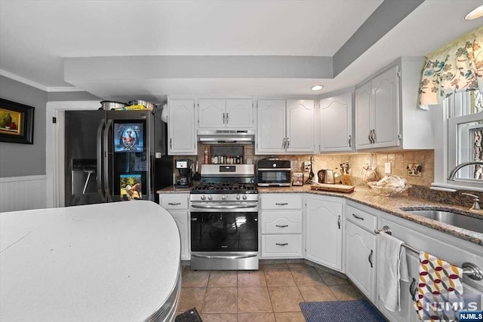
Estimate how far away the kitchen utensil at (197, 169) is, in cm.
290.6
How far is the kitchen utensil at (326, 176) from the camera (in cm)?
274.6
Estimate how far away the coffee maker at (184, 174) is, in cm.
265.6
